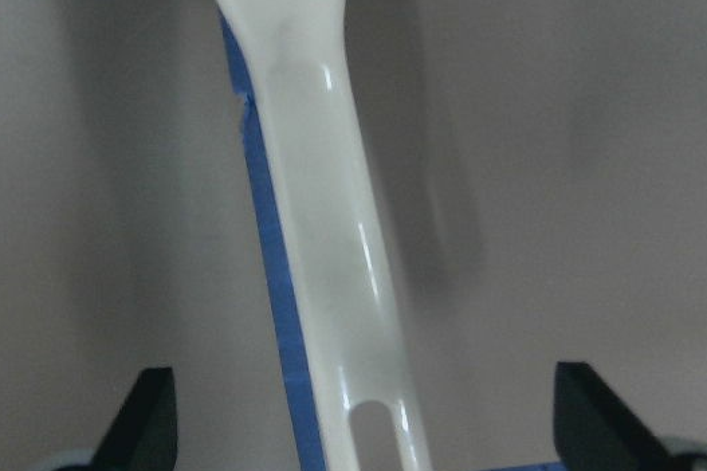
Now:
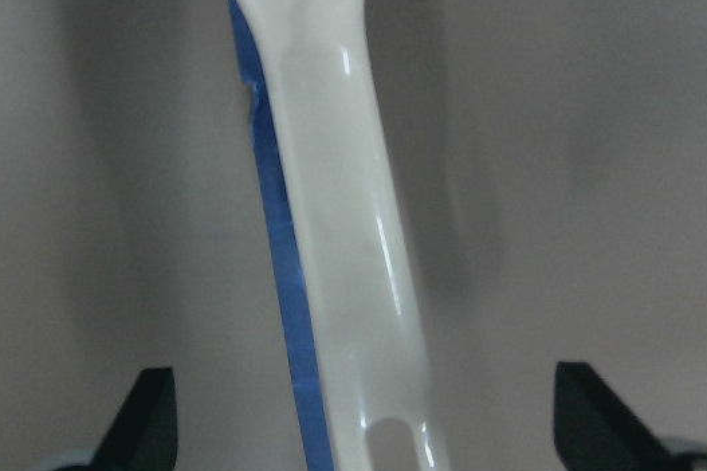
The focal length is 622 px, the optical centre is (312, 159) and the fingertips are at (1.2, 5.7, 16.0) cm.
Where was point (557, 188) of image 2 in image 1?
[536, 190]
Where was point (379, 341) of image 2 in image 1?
[360, 327]
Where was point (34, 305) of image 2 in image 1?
[34, 305]
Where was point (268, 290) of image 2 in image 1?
[260, 288]
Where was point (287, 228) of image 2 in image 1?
[277, 229]
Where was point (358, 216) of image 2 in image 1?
[340, 220]
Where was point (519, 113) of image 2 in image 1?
[499, 118]
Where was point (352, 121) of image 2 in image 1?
[332, 132]
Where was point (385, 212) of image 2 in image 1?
[365, 213]
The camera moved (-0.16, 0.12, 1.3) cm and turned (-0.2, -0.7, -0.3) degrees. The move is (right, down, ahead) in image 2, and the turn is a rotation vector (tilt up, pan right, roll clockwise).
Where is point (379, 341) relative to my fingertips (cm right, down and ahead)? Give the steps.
In image 1: (360, 327)
Lens distortion: small, but the shift is too small to rely on once the turn is undone
Estimated depth ≈ 16.0 cm
Right of the camera = (x - centre x) · depth / focal length = (379 - 312) · 16.0 / 622 = 1.7 cm
Down from the camera = (y - centre y) · depth / focal length = (341 - 159) · 16.0 / 622 = 4.7 cm
From the fingertips = (right, down, depth) - fingertips = (1.7, 4.7, 16.0) - (1.2, 5.7, 16.0) = (0.5, -1.0, 0.0) cm
Between the fingers? maybe
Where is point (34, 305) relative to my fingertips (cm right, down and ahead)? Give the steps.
In image 1: (34, 305)
Lens distortion: small
With the camera's turn undone = (34, 305) rotated by (0.2, 0.7, 0.3) degrees = (43, 301)
Shift in x = 43 - 34 = 9 px, too small to triangulate
Estimated depth ≈ 21.7 cm
Right of the camera = (x - centre x) · depth / focal length = (34 - 312) · 21.7 / 622 = -9.7 cm
Down from the camera = (y - centre y) · depth / focal length = (305 - 159) · 21.7 / 622 = 5.1 cm
From the fingertips = (right, down, depth) - fingertips = (-9.7, 5.1, 21.7) - (1.2, 5.7, 16.0) = (-10.9, -0.6, 5.7) cm
Between the fingers? no
